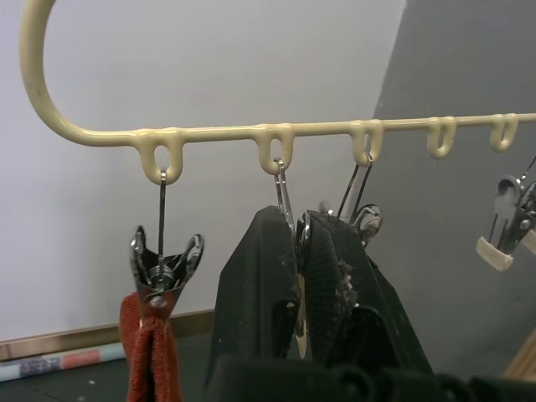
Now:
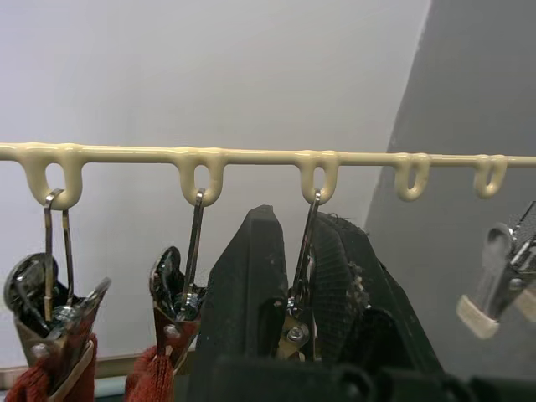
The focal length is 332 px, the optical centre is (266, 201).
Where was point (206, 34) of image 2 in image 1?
out of view
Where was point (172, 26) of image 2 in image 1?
out of view
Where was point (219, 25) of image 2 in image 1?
out of view
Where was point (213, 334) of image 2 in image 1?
on the gripper
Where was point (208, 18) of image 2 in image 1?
out of view
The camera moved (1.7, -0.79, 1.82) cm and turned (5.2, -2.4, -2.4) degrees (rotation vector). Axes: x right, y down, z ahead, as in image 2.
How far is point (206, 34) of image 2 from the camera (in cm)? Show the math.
Same point in image 1: out of view, so can't triangulate
Estimated depth: about 50.2 cm
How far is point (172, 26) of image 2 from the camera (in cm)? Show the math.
Same point in image 1: out of view, so can't triangulate
Estimated depth: about 48.4 cm
